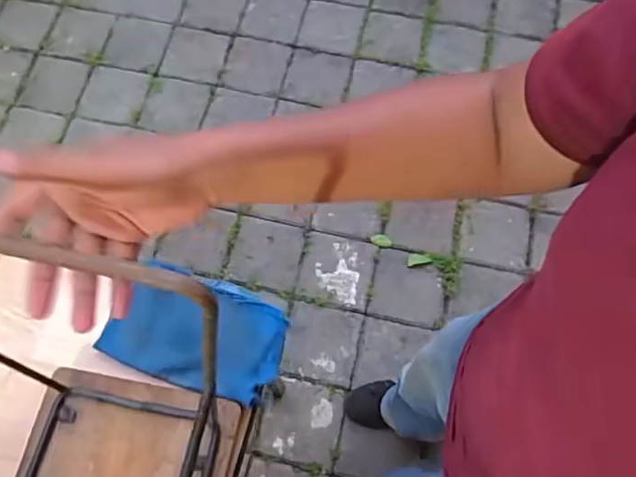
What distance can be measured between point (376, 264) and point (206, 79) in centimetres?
89.2

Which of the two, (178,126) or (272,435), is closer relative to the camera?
(272,435)

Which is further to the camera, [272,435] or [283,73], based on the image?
[283,73]

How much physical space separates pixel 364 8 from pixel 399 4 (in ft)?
0.421

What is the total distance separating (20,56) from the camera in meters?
1.935

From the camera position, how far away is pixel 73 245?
14.79 inches

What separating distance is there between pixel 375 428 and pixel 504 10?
150.7 cm

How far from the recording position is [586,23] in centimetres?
33.0

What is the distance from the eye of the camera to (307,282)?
5.131ft

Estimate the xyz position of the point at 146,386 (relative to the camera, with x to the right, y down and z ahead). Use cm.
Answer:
(-22.1, 19.0, 69.8)

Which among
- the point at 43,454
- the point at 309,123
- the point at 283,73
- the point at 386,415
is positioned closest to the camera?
the point at 309,123

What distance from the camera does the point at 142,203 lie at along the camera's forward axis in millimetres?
342

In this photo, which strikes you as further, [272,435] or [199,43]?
[199,43]

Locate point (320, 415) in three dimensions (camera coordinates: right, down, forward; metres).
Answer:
(0.007, 0.475, 1.461)

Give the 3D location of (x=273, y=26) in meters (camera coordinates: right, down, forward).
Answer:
(-0.161, -0.762, 1.961)

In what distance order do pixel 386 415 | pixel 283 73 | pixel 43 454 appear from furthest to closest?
pixel 283 73 > pixel 386 415 > pixel 43 454

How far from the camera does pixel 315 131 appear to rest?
393 millimetres

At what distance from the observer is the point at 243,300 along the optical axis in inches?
30.02

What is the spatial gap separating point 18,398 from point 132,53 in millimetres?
1532

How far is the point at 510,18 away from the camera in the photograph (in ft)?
6.392

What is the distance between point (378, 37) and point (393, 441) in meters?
1.273

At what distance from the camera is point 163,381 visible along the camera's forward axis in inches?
28.98

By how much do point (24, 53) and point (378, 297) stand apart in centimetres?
152.7
